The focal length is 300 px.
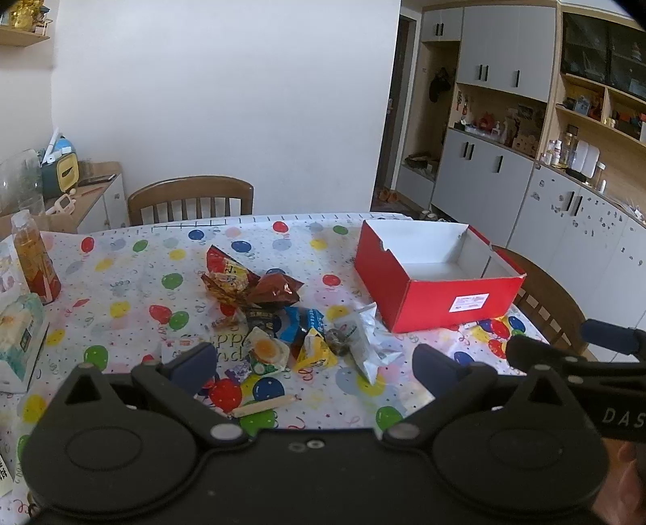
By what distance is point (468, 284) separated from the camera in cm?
43.6

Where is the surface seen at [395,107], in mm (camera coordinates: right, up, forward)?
(858, 1832, 2857)

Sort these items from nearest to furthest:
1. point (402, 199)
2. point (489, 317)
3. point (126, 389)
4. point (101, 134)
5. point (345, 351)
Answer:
1. point (126, 389)
2. point (345, 351)
3. point (489, 317)
4. point (101, 134)
5. point (402, 199)

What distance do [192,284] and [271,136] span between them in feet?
3.23

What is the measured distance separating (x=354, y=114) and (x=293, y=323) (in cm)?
125.3

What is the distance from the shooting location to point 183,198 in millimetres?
946

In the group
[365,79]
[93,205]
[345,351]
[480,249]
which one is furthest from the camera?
[365,79]

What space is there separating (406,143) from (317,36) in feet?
7.29

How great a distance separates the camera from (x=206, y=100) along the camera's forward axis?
1.07m

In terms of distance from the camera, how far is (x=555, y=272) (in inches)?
62.01

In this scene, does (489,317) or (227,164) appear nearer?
(489,317)

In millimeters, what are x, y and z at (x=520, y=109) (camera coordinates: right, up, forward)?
(1739, 1415, 1838)

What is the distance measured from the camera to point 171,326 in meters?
0.42

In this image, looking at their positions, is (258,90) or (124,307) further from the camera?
(258,90)

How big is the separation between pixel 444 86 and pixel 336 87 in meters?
2.15

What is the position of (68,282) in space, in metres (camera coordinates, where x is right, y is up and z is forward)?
(-0.519, -0.017, 0.470)

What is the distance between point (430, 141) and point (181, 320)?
3.35 m

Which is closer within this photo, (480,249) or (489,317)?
(489,317)

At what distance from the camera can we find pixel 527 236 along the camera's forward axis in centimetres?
178.2

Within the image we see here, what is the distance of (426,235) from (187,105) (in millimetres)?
1101

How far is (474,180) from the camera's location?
2190 millimetres

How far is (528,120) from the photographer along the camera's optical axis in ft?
5.89

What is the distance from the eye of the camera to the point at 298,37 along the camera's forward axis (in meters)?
1.02
